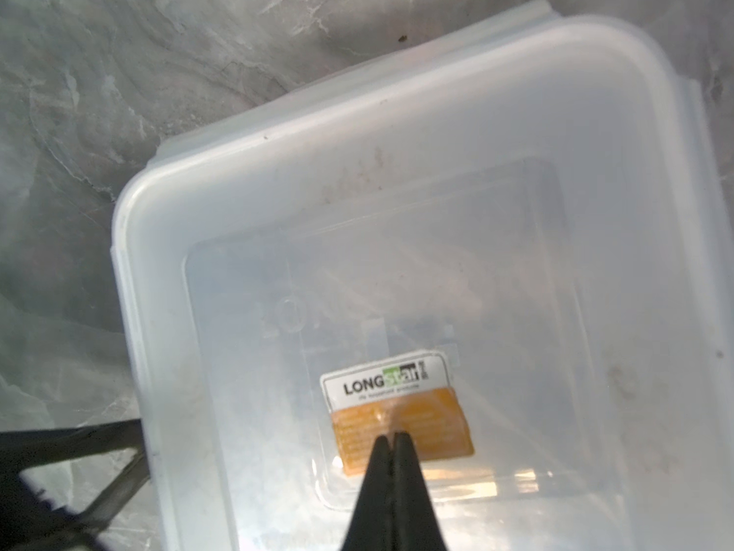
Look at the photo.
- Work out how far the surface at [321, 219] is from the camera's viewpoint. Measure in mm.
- Depth: 146 mm.
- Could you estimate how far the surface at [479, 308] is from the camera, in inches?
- Its depth is about 5.2 in.
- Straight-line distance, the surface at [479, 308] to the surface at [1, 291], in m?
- I'd say 0.288 m.
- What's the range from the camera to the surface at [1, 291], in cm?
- Depth: 21.6 cm.
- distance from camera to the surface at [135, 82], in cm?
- Roughly 18.3 cm from the viewpoint.
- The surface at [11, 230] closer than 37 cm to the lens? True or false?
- True.
